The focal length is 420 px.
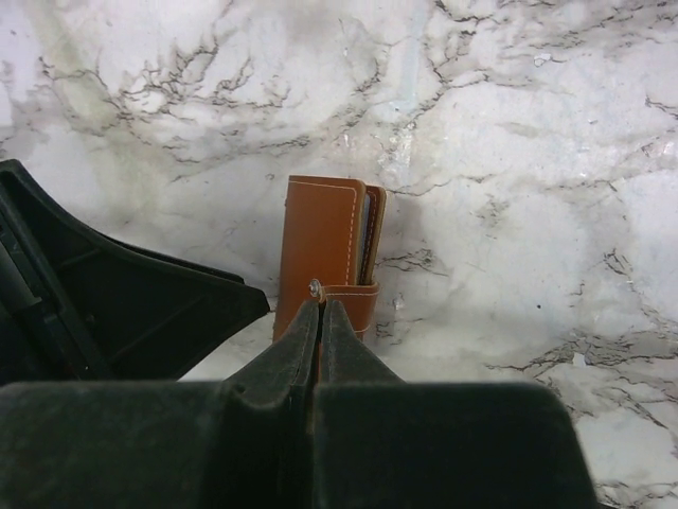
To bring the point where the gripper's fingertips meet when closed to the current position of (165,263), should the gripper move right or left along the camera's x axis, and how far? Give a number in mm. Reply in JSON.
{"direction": "left", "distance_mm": 68}

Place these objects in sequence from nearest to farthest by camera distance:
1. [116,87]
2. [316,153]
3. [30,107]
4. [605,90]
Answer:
1. [605,90]
2. [316,153]
3. [116,87]
4. [30,107]

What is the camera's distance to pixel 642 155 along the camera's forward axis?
0.613 ft

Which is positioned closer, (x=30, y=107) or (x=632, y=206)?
(x=632, y=206)

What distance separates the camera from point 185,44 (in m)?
0.255

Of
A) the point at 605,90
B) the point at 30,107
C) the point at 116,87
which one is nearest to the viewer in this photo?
the point at 605,90

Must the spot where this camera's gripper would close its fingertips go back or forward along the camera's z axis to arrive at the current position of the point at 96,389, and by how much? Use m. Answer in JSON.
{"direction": "back", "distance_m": 0.115}

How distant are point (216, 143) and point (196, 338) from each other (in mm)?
127

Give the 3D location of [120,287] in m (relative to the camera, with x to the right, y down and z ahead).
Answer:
(-0.088, 0.012, 0.165)

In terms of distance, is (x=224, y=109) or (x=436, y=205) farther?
(x=224, y=109)

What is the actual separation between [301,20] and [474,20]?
0.093 meters

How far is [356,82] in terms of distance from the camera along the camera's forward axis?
0.224m

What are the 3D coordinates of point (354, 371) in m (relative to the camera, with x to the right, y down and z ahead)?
(0.003, 0.023, 0.084)

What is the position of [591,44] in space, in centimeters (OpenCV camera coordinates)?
(11.4, -9.7, 18.8)

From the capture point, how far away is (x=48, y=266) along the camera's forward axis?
0.140m

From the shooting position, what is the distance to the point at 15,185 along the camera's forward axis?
0.135 metres

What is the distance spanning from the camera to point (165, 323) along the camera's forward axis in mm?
178

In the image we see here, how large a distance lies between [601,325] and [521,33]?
0.145m

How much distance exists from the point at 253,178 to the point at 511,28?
0.158 metres

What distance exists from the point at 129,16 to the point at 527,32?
241mm

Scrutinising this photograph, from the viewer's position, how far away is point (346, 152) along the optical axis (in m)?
0.230

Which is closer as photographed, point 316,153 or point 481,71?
point 481,71

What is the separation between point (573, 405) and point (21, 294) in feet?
0.802

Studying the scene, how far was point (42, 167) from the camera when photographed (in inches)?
12.00

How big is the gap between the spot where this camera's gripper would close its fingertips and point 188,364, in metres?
0.078

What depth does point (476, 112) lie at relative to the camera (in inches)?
8.16

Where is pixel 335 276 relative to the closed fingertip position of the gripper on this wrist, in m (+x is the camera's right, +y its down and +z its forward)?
(0.003, -0.012, 0.024)
